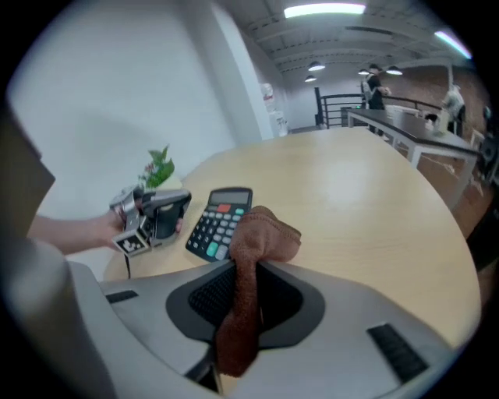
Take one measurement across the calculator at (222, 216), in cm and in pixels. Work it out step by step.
Real size ≈ 15.0 cm
Opposite edges: (203, 259), (235, 187)
Apparent size = √((235 - 203)² + (259 - 187)²) = 79 px
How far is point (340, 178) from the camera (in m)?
0.22
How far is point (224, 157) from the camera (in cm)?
68.3
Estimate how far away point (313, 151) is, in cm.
35.7
